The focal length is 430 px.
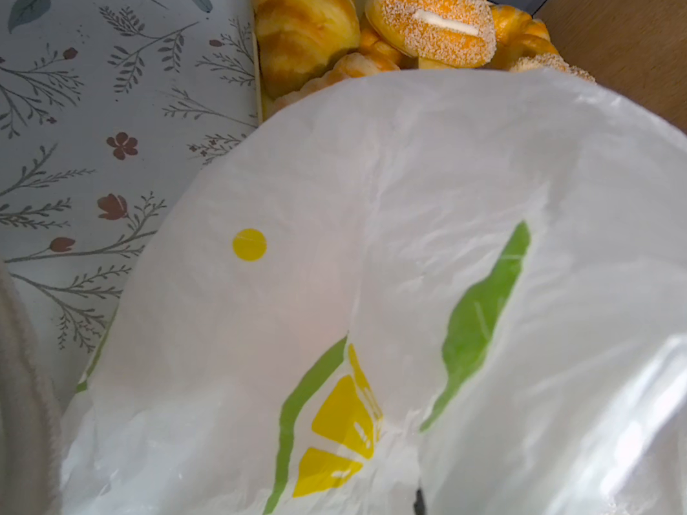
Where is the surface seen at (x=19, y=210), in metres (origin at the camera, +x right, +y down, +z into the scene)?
(-0.175, -0.023, 0.294)

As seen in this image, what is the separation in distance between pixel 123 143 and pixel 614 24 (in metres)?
0.430

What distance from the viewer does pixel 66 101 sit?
31.9cm

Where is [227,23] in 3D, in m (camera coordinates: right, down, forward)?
(-0.082, -0.165, 0.367)

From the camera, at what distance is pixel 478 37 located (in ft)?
1.119

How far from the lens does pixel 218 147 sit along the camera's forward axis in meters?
0.336

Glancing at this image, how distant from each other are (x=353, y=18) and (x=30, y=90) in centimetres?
21.0

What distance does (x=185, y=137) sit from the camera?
333 millimetres

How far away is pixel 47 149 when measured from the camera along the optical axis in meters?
0.308

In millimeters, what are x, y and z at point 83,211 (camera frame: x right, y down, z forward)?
(-147, -24, 302)

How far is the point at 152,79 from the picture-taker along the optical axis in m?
0.339

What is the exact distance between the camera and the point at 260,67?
349 millimetres

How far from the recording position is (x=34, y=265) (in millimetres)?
288

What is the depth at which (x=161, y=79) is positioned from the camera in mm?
340
